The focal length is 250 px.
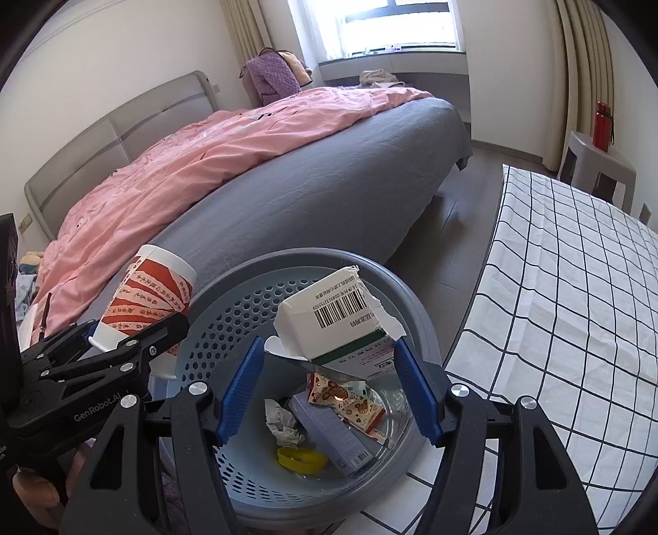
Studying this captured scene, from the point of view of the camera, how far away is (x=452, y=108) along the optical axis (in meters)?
0.760

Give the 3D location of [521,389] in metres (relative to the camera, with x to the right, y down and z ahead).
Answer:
(0.147, 0.088, 0.137)

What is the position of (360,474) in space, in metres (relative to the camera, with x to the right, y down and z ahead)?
(0.043, 0.278, 0.271)

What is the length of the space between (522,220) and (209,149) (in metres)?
0.558

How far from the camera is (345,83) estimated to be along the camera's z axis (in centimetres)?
191.1

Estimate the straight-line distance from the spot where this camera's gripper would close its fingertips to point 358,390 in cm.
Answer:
28.3

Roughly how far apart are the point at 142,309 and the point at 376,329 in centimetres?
13.6

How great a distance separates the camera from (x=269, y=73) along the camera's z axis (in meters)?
1.293

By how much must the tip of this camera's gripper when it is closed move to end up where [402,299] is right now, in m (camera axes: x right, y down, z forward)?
(0.058, -0.017, 0.070)

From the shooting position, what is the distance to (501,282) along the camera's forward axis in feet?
0.657

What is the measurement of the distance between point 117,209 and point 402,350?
2.070 ft

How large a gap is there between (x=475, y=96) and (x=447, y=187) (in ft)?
2.867

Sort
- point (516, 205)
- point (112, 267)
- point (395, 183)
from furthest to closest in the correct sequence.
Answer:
point (395, 183) → point (112, 267) → point (516, 205)

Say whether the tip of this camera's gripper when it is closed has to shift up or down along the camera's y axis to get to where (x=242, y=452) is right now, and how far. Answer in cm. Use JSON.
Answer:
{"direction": "down", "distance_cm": 19.2}

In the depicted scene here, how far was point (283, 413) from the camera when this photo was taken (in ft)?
1.089

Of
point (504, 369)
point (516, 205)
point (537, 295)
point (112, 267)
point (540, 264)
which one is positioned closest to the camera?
point (504, 369)

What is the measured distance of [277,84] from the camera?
1.363 meters

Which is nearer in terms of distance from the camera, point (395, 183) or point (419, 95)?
point (395, 183)

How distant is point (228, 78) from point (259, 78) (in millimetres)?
970

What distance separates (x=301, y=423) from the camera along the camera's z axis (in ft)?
1.110

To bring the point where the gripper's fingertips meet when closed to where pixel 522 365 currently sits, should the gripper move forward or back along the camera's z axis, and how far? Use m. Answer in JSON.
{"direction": "forward", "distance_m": 0.020}

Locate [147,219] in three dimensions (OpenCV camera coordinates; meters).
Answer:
(-0.319, -0.099, 0.351)

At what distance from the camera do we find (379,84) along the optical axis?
1.590m

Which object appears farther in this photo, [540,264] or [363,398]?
[363,398]

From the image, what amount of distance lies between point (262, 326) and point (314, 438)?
185mm

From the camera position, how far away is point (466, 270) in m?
0.829

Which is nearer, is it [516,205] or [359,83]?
[516,205]
